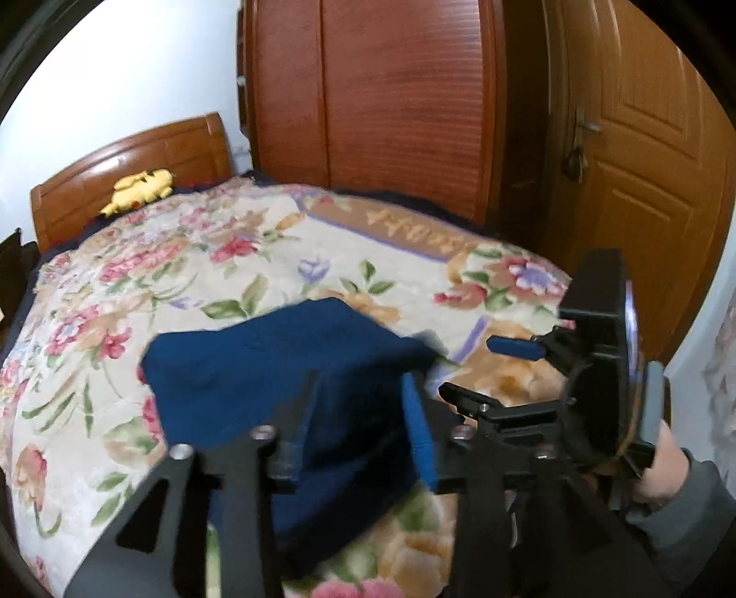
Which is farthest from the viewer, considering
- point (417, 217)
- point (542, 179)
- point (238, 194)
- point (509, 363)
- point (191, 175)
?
point (191, 175)

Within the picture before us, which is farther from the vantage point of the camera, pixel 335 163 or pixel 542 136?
pixel 335 163

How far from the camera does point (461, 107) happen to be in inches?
22.45

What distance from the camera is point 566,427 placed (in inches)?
4.84

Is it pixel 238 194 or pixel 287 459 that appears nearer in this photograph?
pixel 287 459

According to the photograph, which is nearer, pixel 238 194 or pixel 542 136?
pixel 542 136

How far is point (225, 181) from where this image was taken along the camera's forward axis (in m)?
1.46

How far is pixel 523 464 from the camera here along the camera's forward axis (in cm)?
6.1

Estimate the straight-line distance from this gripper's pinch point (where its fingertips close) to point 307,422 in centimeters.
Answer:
4.8

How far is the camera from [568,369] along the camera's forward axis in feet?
0.57

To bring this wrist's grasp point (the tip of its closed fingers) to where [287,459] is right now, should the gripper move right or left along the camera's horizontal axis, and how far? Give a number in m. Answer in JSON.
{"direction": "left", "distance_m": 0.022}

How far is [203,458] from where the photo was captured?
0.210 ft

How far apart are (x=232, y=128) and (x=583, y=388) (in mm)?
2213

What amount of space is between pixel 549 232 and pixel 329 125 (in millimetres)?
1003

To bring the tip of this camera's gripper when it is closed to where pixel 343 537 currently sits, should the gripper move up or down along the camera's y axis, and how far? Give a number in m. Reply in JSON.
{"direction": "down", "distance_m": 0.152}

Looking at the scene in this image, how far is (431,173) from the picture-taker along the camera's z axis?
2.447 ft

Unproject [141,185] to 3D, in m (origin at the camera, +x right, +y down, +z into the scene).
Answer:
(-1.237, -0.670, 1.090)

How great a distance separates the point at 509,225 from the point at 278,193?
0.75m

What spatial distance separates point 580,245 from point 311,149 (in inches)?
48.02

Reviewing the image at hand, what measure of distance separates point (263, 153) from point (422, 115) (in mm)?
1100

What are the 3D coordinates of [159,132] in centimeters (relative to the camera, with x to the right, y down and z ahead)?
(-129.2, -109.2, 116.4)

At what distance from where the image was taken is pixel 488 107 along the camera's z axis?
0.51 m

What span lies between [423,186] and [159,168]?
1592mm

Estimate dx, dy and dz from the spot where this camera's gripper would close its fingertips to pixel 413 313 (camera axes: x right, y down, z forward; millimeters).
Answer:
(74, -24, 304)

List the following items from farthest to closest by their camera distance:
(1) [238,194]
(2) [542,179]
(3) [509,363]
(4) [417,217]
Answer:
1. (1) [238,194]
2. (2) [542,179]
3. (4) [417,217]
4. (3) [509,363]

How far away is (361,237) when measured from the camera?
0.63 meters

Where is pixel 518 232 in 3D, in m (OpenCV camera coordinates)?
(0.525, -0.254, 0.852)
